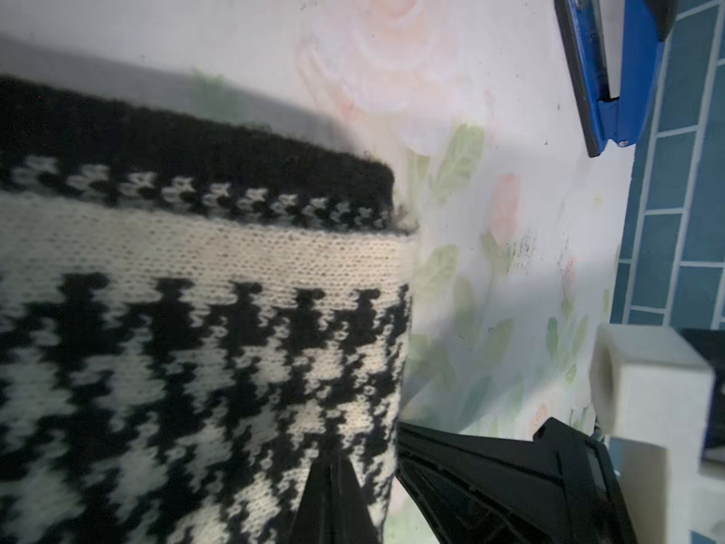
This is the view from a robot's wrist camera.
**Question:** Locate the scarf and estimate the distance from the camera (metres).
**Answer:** (x=141, y=329), 0.08m

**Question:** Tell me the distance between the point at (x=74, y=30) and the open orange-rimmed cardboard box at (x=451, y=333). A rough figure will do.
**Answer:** open orange-rimmed cardboard box not found

